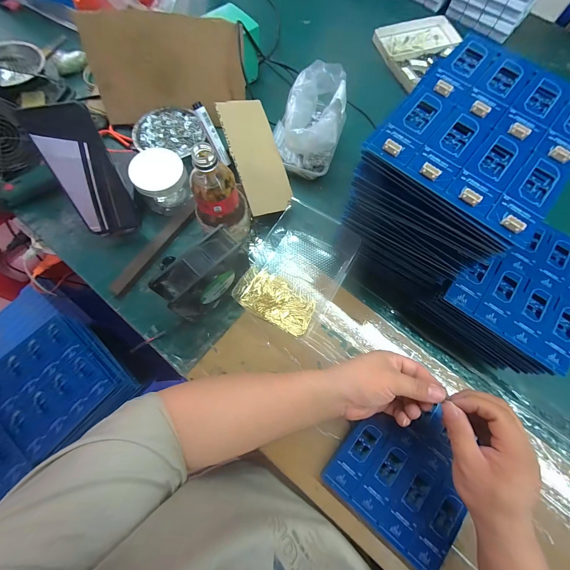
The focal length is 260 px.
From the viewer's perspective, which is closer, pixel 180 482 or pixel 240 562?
pixel 240 562

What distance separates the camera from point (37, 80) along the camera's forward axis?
0.49 meters

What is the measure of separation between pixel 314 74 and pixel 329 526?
0.67m

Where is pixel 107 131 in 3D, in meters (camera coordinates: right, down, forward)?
(-0.329, -0.285, 0.488)

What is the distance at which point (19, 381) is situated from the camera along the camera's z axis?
1.540ft

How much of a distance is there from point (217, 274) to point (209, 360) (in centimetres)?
13.6

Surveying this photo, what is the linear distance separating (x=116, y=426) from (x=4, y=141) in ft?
1.63

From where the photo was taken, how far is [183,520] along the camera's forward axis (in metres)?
0.23

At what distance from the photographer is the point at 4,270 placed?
1124mm

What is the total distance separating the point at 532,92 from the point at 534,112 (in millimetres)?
26

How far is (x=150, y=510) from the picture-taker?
0.23 metres

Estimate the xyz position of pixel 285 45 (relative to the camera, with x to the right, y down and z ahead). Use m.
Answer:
(0.001, -0.542, 0.594)

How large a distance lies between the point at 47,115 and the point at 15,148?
0.793 feet

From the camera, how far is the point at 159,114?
1.580 feet

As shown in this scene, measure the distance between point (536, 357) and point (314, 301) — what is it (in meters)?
0.29

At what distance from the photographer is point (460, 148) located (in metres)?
0.25

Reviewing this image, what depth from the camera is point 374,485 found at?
0.33m

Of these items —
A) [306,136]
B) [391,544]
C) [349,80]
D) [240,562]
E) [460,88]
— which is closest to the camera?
[240,562]

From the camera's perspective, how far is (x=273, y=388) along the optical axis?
0.32 m

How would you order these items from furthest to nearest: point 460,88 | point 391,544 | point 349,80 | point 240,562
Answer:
1. point 349,80
2. point 391,544
3. point 460,88
4. point 240,562

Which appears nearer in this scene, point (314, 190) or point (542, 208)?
point (542, 208)

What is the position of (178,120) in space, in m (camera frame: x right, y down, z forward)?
(-0.194, -0.299, 0.478)

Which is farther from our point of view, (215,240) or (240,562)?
(215,240)
